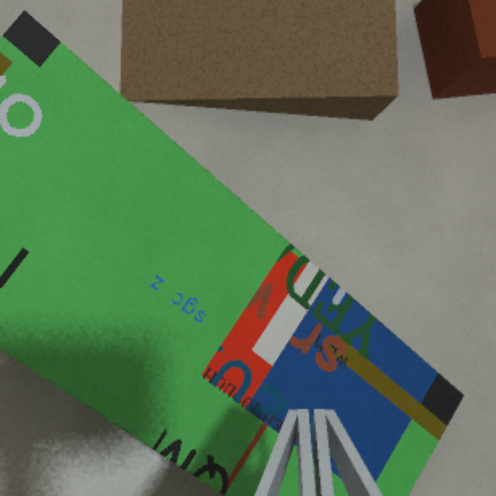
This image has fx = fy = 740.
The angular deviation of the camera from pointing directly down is 16 degrees.
